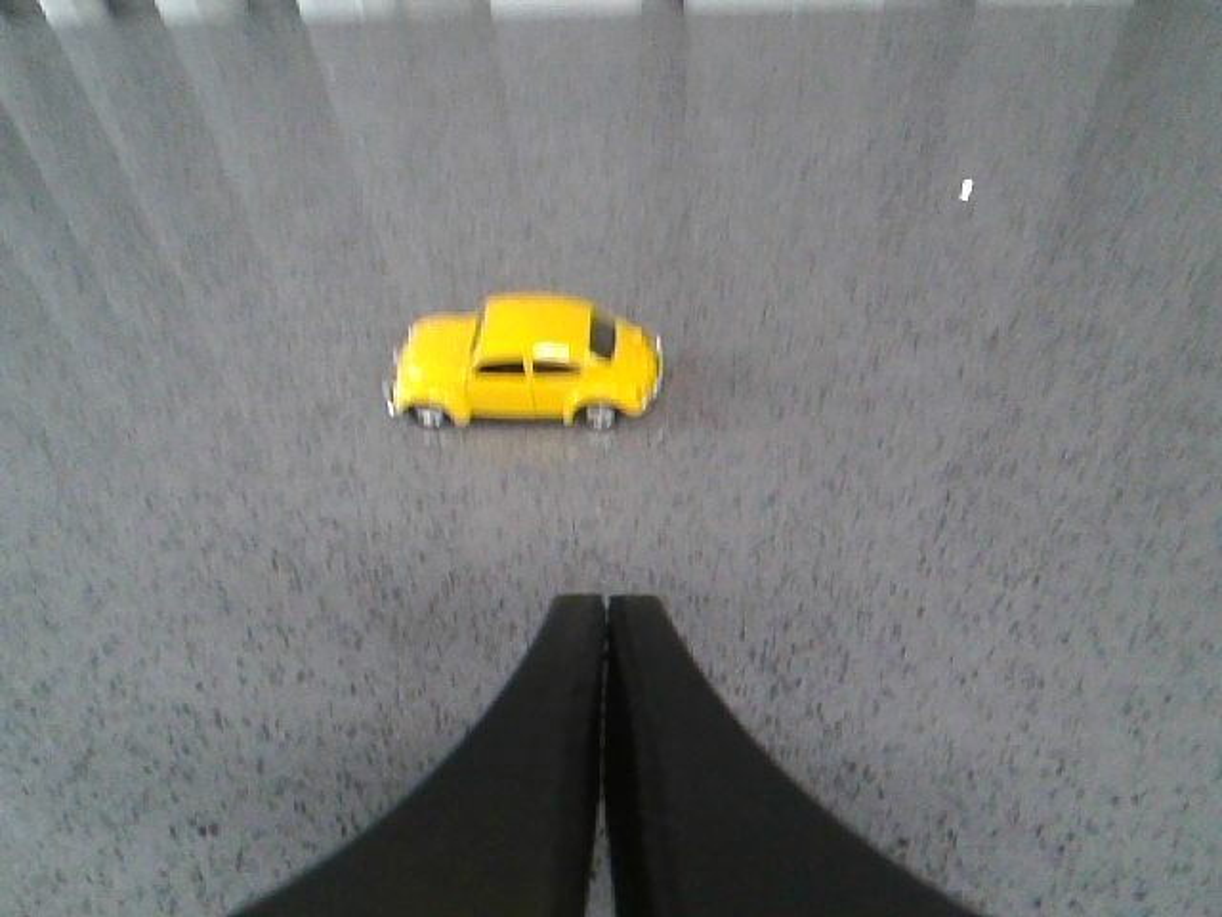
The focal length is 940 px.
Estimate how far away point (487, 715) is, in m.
0.09
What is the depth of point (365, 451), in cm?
37.5
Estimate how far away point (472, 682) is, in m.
0.31
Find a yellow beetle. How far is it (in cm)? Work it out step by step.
Position in the image: (541, 354)
Edges: (396, 359), (661, 362)
Size in pixels = √((661 - 396)² + (362 - 359)²) = 265 px
Physical size ≈ 10.7 cm
Distance = focal length · physical size / size in pixels = 940 · 10.7 / 265 = 38.0 cm
